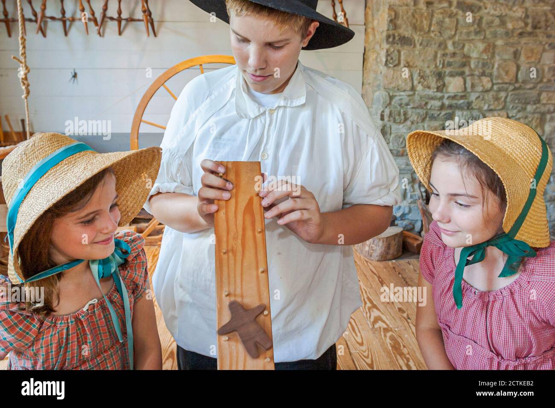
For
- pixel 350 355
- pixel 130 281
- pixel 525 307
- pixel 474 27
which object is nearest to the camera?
pixel 525 307

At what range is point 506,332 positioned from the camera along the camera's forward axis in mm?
880

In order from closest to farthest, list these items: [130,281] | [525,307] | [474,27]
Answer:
1. [525,307]
2. [130,281]
3. [474,27]

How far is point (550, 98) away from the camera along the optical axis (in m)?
3.71

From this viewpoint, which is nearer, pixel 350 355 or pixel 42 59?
pixel 350 355

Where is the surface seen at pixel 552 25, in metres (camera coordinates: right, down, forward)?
(2.19, -1.42, 3.58)

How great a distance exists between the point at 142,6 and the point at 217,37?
0.63 m

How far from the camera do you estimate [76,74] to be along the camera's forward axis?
387 cm

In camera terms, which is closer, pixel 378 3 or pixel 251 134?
pixel 251 134

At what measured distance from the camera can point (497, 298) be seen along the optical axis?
905 millimetres

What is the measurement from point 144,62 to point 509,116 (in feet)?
10.2

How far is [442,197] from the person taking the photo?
848 mm

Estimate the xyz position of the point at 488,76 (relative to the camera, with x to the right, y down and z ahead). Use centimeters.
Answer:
(170, -103, 363)

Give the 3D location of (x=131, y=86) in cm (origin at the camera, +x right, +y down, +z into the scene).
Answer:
(-128, -103, 394)

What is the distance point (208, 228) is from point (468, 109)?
131 inches

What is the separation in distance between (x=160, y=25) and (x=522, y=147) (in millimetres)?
3618

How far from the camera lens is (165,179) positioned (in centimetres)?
99

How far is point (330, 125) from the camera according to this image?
0.97 meters

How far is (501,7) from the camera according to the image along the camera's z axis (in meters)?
3.53

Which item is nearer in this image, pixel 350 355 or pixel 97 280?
pixel 97 280

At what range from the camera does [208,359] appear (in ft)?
3.37

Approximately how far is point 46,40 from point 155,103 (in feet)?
3.35

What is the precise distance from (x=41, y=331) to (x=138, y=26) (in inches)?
138
